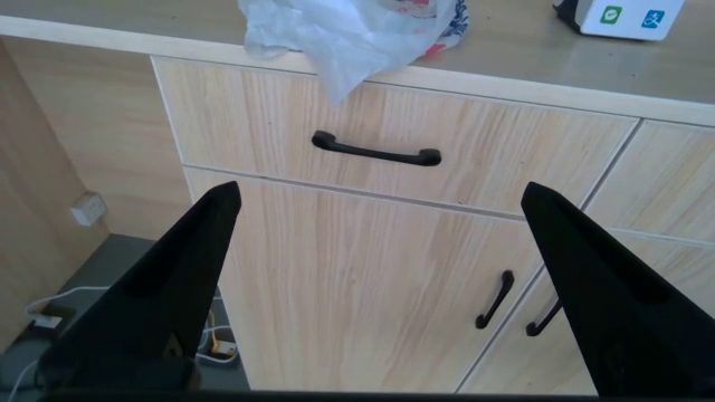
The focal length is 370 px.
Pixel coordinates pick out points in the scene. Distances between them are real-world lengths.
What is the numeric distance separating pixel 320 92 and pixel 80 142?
3.401ft

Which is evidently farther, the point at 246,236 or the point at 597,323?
the point at 246,236

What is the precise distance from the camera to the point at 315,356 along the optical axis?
70.1 centimetres

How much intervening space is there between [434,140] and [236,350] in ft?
3.12

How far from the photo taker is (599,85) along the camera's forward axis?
1.009 ft

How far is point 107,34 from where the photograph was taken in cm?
32.6

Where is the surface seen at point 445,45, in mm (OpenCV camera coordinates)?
(78, -147, 330)

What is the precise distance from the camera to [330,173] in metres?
0.40

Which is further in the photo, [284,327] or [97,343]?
[284,327]

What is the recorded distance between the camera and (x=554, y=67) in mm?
331

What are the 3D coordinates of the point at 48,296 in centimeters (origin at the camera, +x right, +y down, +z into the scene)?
(-97.0, 27.6, 113.9)

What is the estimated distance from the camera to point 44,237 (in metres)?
1.08

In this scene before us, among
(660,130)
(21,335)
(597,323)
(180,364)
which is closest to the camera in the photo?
(180,364)

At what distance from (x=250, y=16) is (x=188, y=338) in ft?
0.86

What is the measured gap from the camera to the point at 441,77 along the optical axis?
30.8 centimetres

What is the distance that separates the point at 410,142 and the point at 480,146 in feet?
0.22

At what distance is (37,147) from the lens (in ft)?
3.25

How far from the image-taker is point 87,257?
1242mm

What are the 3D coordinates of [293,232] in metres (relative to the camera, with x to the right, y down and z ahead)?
(-0.084, 0.032, 0.472)

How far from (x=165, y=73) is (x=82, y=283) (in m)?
1.19

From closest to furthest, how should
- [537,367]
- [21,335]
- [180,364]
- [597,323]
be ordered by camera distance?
1. [180,364]
2. [597,323]
3. [537,367]
4. [21,335]

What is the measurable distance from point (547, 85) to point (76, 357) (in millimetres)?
340

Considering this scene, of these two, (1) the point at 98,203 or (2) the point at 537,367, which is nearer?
(2) the point at 537,367
